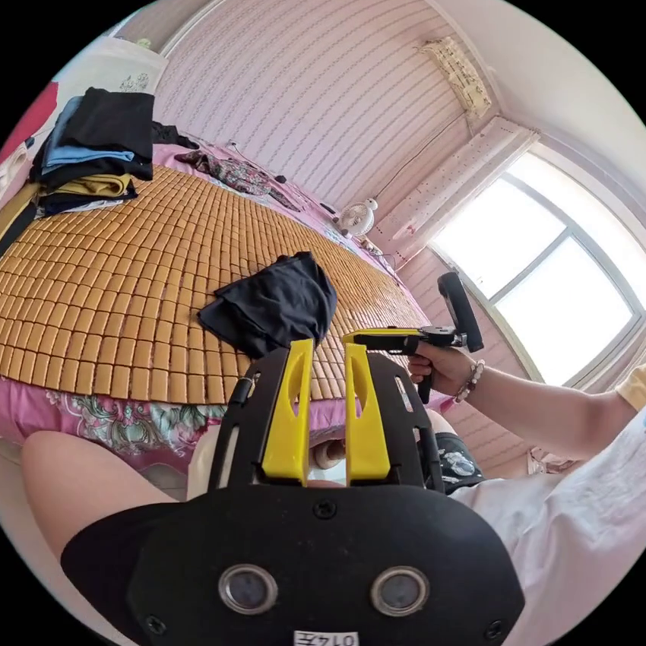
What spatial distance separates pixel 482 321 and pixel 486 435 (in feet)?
3.378

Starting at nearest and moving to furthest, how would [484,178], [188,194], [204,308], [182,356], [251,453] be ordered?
[251,453]
[182,356]
[204,308]
[188,194]
[484,178]

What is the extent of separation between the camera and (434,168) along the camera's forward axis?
2018 millimetres

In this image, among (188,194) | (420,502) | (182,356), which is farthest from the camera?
(188,194)

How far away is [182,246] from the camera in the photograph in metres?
0.416

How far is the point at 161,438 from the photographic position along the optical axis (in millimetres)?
217

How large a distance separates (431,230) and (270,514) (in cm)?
248.5

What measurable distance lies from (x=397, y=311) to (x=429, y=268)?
1.335m

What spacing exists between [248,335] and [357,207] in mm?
1453

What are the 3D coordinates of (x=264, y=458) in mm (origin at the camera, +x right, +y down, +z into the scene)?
(-20, 44, 61)

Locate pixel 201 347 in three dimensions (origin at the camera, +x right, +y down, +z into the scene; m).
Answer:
(-0.194, 0.036, 0.308)

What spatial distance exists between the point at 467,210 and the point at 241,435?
277.3 cm

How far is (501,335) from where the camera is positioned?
1.486 m

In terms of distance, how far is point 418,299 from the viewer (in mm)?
2140

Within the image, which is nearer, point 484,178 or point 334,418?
point 334,418

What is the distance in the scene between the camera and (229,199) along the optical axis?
739mm

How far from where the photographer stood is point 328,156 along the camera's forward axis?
1752 millimetres

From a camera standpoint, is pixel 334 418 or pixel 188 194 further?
pixel 188 194

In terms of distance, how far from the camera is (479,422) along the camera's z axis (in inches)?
56.36

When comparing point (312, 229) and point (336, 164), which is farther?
point (336, 164)

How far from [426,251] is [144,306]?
244.8 cm

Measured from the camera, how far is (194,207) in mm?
548

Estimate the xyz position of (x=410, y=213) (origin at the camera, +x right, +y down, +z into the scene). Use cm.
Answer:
(97.1, -126.0, 216.4)
